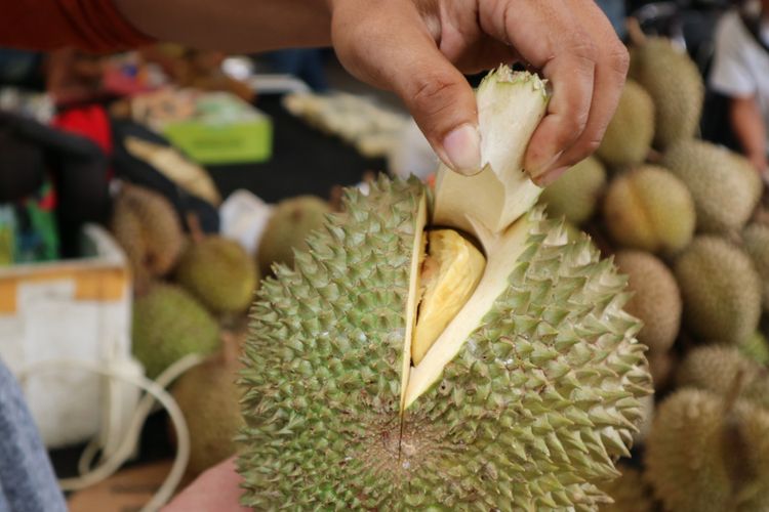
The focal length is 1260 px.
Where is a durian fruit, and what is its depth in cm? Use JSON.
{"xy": [469, 384], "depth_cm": 48.5}
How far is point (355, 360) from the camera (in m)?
0.490
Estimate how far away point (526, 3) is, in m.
0.503
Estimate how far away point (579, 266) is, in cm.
51.8
